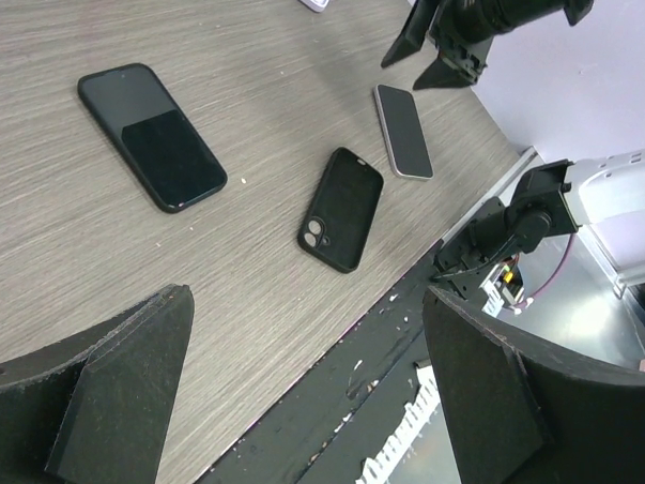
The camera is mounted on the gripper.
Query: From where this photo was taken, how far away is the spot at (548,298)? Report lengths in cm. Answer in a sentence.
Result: Along the camera's viewing axis, the spot at (548,298) is 64.0cm out.
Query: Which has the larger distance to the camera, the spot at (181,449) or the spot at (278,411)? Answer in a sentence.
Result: When the spot at (181,449) and the spot at (278,411) are compared by camera distance, the farther is the spot at (278,411).
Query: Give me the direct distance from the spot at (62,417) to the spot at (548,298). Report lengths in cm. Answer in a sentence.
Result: The segment joining the spot at (62,417) and the spot at (548,298) has a length of 69.2cm.
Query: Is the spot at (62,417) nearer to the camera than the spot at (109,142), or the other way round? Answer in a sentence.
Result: Depth-wise, of the spot at (109,142) and the spot at (62,417), the nearer is the spot at (62,417).
